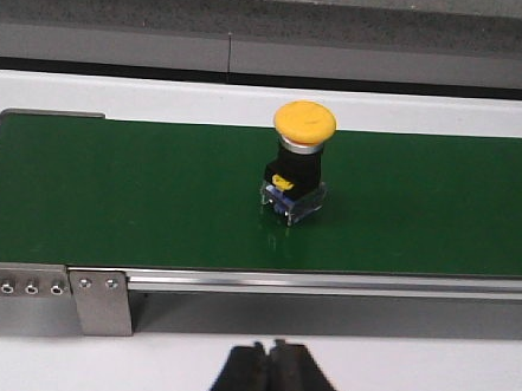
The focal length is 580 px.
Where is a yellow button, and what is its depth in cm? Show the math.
Location: (307, 123)
Endpoints: (275, 123), (335, 123)
Size in the image = 335 - 275 = 60 px
True size ≈ 3.7 cm
Depth = focal length · true size / size in the image = 580 · 3.7 / 60 = 35.8 cm
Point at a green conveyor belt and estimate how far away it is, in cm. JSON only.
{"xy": [75, 190], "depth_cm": 39.4}
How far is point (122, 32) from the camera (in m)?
0.58
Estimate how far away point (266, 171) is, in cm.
38.2
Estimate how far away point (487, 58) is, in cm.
60.8
